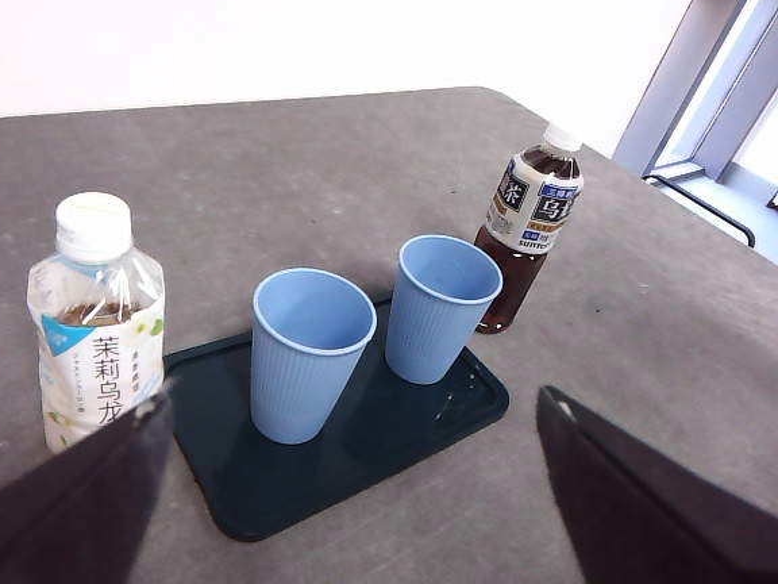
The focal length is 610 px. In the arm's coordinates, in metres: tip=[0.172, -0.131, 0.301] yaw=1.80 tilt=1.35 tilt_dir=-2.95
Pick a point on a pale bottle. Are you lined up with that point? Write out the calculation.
Pale bottle: pixel (96, 327)
Where the gripper would land if lowered vertically: below the picture
Error right in the picture ≈ -0.097 m
Error up in the picture ≈ 0.121 m
Picture right, in the arm's axes = (cos(yaw), sin(yaw)) = (cos(1.80), sin(1.80)) = (-0.227, 0.974)
Picture up, in the arm's axes = (-sin(yaw), cos(yaw)) = (-0.974, -0.227)
Move = error right × picture right + error up × picture up = -0.097 × (-0.227, 0.974) + 0.121 × (-0.974, -0.227) = (-0.096, -0.122) m
Target = tip + move = (0.172, -0.131) + (-0.096, -0.122) = (0.076, -0.253) m
Length of the move = √((-0.096)² + (-0.122)²) = 0.155 m
Lined up (within 0.02 m)? 0.155 ≥ 0.02, so no
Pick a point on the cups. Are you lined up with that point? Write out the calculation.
Cups: pixel (308, 353)
Where the gripper would land if lowered vertically: below the picture
Error right in the picture ≈ 0.000 m
Error up in the picture ≈ 0.193 m
Picture right, in the arm's axes = (cos(yaw), sin(yaw)) = (cos(1.80), sin(1.80)) = (-0.227, 0.974)
Picture up, in the arm's axes = (-sin(yaw), cos(yaw)) = (-0.974, -0.227)
Move = error right × picture right + error up × picture up = 0.000 × (-0.227, 0.974) + 0.193 × (-0.974, -0.227) = (-0.188, -0.044) m
Target = tip + move = (0.172, -0.131) + (-0.188, -0.044) = (-0.016, -0.175) m
Length of the move = √((-0.188)² + (-0.044)²) = 0.193 m
Lined up (within 0.02 m)? 0.193 ≥ 0.02, so no
